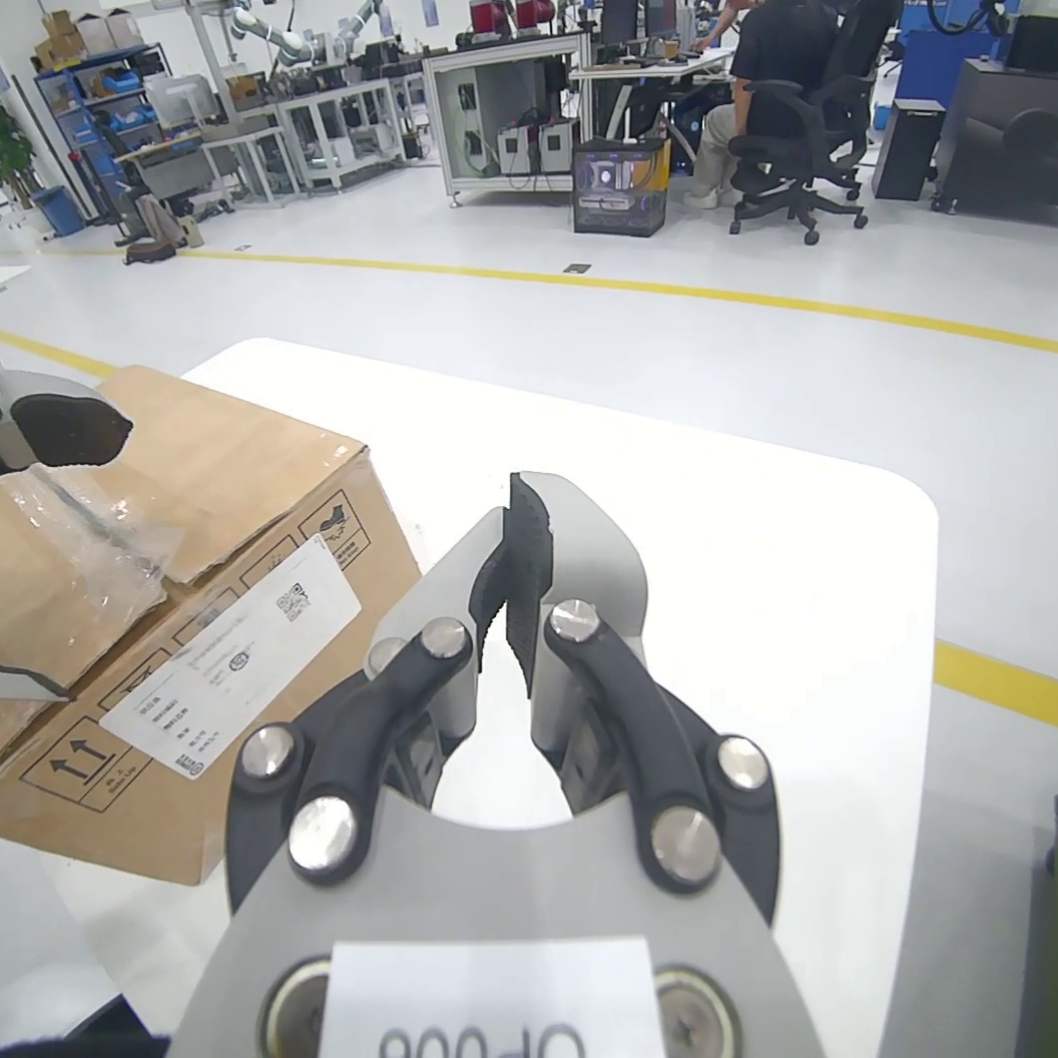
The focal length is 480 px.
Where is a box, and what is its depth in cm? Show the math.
Position in the image: (254, 486)
Opposite edges: (73, 855), (231, 398)
Apparent size = √((231 - 73)² + (855 - 398)²) = 484 px
Real size ≈ 27.4 cm
Distance = focal length · real size / apparent size = 480 · 27.4 / 484 = 27.2 cm
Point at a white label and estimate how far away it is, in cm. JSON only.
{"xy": [187, 710], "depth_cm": 24.3}
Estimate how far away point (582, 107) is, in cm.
261.3
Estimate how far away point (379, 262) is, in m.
2.77
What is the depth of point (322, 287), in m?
2.63
